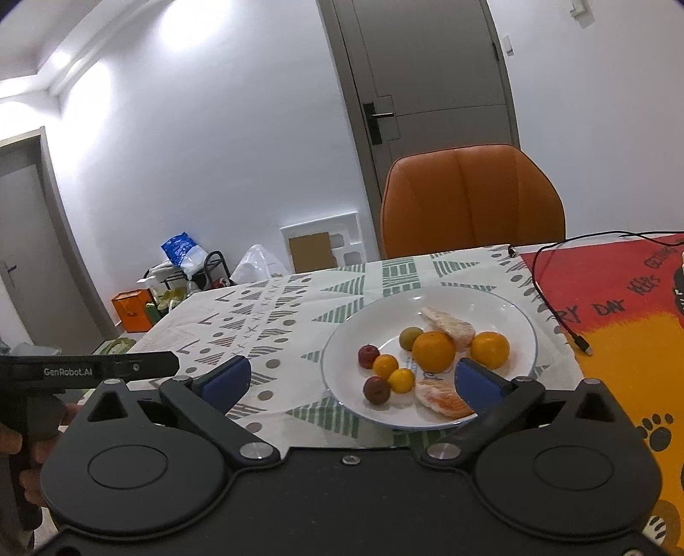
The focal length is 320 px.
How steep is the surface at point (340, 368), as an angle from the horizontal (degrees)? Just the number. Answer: 45
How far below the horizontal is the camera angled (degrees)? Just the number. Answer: 25
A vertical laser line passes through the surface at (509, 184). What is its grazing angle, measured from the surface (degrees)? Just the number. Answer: 19
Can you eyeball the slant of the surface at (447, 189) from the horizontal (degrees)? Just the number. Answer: 70
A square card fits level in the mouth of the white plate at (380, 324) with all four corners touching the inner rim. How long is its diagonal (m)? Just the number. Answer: 0.19
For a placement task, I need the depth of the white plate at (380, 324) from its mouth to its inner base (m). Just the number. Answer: 0.03
